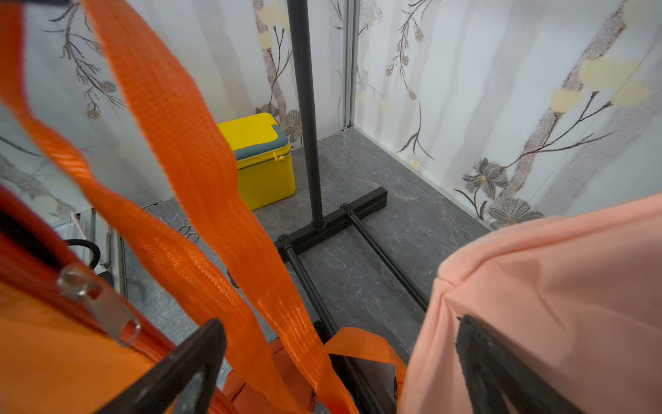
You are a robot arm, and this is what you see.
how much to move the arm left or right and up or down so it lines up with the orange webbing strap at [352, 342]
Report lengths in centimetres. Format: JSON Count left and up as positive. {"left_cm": -2.4, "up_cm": -24.6}
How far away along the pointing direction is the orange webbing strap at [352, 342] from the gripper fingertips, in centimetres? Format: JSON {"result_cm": 16.2}
